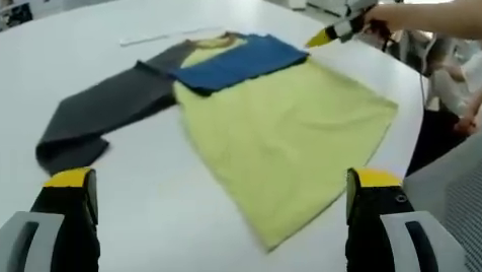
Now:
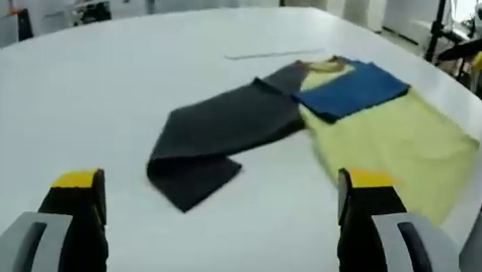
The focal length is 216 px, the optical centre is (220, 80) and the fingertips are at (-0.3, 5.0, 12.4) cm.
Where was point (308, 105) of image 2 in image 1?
[184, 81]
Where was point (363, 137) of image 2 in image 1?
[241, 108]
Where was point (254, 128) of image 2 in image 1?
[124, 108]
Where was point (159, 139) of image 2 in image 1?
[48, 126]
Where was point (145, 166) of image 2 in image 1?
[35, 151]
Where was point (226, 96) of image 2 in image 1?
[108, 81]
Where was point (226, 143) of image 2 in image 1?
[97, 124]
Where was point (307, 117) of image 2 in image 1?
[178, 92]
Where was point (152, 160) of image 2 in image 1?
[39, 145]
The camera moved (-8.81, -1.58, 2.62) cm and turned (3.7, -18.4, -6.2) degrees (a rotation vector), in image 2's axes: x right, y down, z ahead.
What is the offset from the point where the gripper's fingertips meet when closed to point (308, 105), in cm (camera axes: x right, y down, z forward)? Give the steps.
In image 1: (184, 81)
Lens distortion: too large to triangulate
Depth by eye ≈ 32.2 cm
Right of the camera ≈ 13.9 cm
Down from the camera ≈ 3.9 cm
From the fingertips = (right, down, depth) - fingertips = (13.9, 3.9, 32.2) - (-0.3, 5.0, 12.4) = (14.2, -1.1, 19.8) cm
Between the fingers? no
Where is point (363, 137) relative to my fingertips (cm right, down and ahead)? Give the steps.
In image 1: (241, 108)
Lens distortion: too large to triangulate
Depth by eye ≈ 25.6 cm
Right of the camera ≈ 20.7 cm
Down from the camera ≈ 8.3 cm
From the fingertips = (right, down, depth) - fingertips = (20.7, 8.3, 25.6) - (-0.3, 5.0, 12.4) = (21.0, 3.3, 13.2) cm
Between the fingers? no
